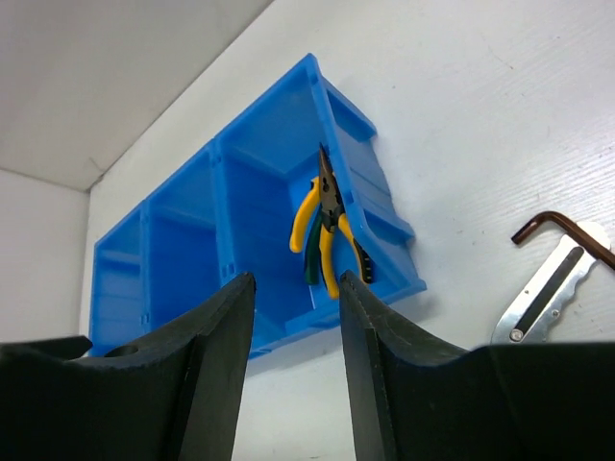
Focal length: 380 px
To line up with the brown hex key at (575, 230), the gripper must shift right.
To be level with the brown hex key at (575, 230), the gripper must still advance 9.8 cm.
